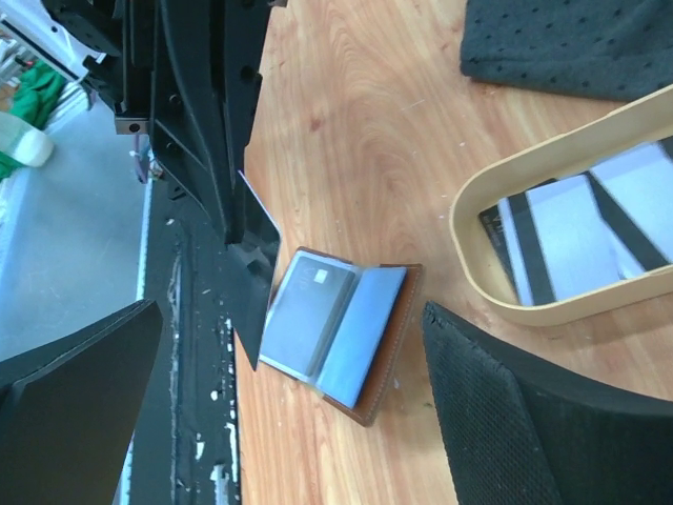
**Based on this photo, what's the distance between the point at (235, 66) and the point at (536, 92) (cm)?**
approx 25.0 centimeters

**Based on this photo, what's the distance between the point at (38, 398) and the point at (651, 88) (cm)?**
approx 36.6 centimeters

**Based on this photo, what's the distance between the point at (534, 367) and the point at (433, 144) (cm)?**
approx 31.6 centimeters

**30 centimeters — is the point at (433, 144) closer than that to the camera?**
Nope

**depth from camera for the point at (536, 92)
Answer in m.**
The depth is 0.357 meters.

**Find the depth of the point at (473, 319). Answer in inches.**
About 12.1 inches.

